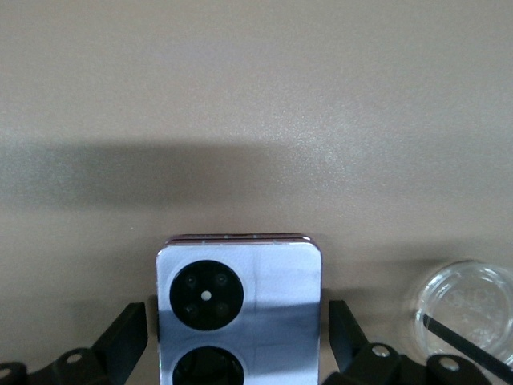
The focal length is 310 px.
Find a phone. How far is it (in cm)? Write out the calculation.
Position in the image: (239, 296)
Edge pixels: (159, 309), (319, 309)
Size in the image = 319 - 159 = 160 px
Physical size ~ 7.3 cm
Distance from the camera = focal length * physical size / size in the image = 310 * 7.3 / 160 = 14.1 cm
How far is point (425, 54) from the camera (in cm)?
15.1
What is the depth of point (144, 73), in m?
0.14
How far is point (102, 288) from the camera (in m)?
0.15
